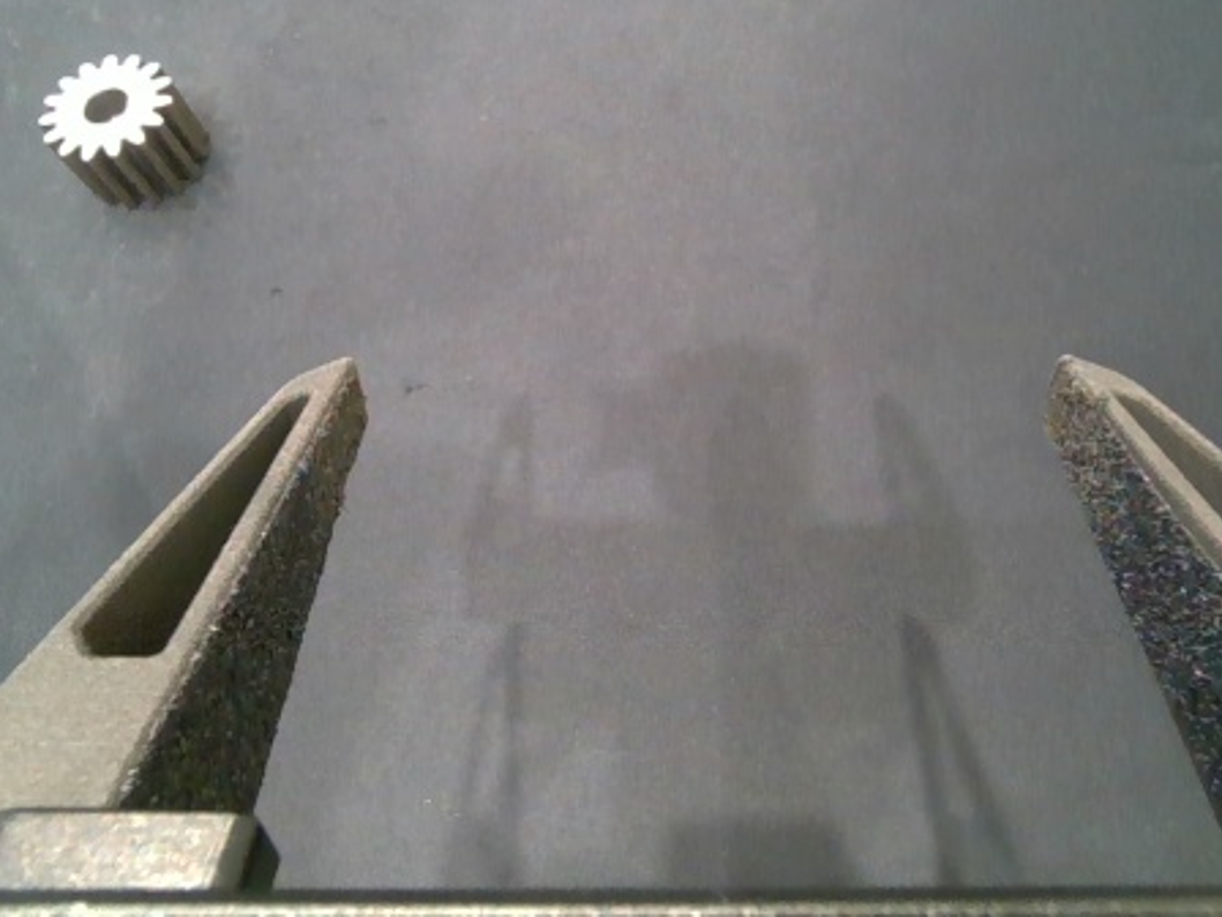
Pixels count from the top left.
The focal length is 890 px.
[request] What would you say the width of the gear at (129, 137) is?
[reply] It measures about 4.0 centimeters.
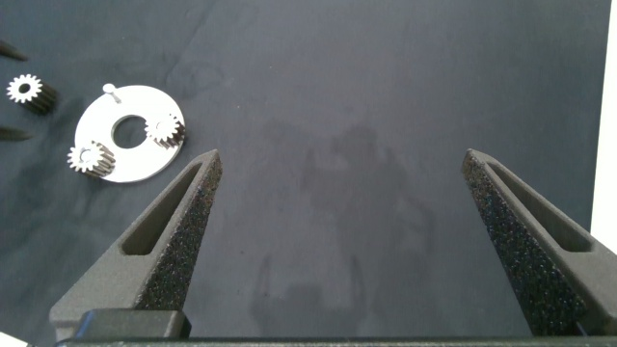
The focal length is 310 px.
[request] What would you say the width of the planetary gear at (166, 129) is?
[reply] It measures about 4.6 centimeters.
